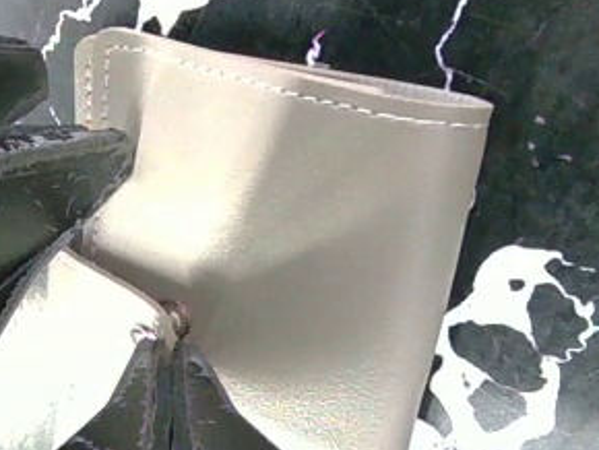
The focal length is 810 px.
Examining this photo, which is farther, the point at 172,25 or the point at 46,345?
the point at 46,345

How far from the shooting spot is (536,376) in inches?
5.76

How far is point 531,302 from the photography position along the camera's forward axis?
14.3cm

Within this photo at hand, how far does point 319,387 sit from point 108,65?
73mm

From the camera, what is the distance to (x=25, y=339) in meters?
0.194

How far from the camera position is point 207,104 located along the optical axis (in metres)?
0.145

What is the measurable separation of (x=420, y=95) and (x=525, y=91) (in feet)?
0.052

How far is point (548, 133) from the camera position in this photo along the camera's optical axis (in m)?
0.133

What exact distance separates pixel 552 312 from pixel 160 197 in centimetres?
7.3

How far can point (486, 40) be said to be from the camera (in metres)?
0.133

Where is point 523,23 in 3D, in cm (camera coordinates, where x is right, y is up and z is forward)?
(3.3, 3.0, 13.0)

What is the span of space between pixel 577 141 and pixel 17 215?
88 mm

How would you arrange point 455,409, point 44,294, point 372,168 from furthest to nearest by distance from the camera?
1. point 44,294
2. point 455,409
3. point 372,168

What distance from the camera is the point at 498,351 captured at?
0.485 feet

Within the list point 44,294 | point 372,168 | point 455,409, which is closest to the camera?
point 372,168

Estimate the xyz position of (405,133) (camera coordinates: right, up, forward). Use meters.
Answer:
(0.016, 0.014, 0.131)

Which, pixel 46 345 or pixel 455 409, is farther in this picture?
pixel 46 345

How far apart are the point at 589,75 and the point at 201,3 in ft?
0.220

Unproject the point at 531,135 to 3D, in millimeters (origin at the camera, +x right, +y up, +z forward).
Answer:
(36, 14, 134)

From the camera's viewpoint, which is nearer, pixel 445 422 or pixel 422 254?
pixel 422 254

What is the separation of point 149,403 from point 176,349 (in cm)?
3.3

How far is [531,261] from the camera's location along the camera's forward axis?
0.141 metres

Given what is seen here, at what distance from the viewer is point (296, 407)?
15.0 centimetres
